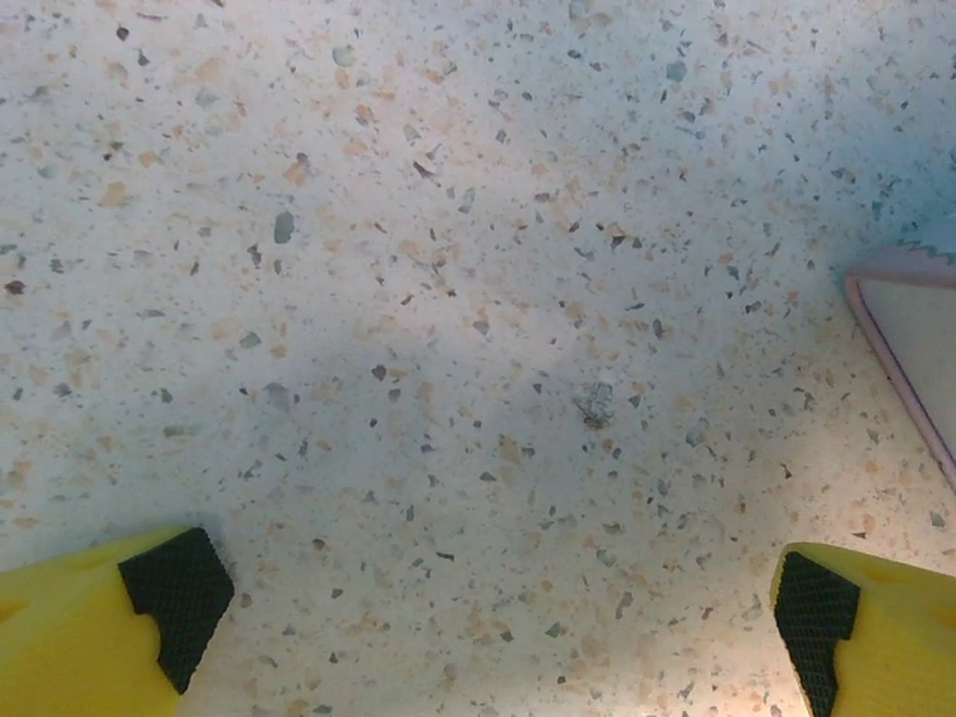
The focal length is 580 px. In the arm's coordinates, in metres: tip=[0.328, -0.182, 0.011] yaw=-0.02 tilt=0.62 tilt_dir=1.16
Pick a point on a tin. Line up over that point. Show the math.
Tin: pixel (914, 351)
Spot straight below the gripper: (474, 559)
Error right in the picture ≈ 0.082 m
Error up in the picture ≈ 0.038 m
Picture right, in the arm's axes = (cos(yaw), sin(yaw)) = (cos(-0.02), sin(-0.02)) = (1.000, -0.020)
Picture up, in the arm's axes = (-sin(yaw), cos(yaw)) = (0.020, 1.000)
Move = error right · picture right + error up · picture up = 0.082 · (1.000, -0.020) + 0.038 · (0.020, 1.000) = (0.083, 0.036) m
Goal = tip + move = (0.328, -0.182) + (0.083, 0.036) = (0.411, -0.146) m
Distance to move = √(0.083² + 0.036²) = 0.090 m
Lined up already (within 0.02 m)? 0.090 ≥ 0.02, so no
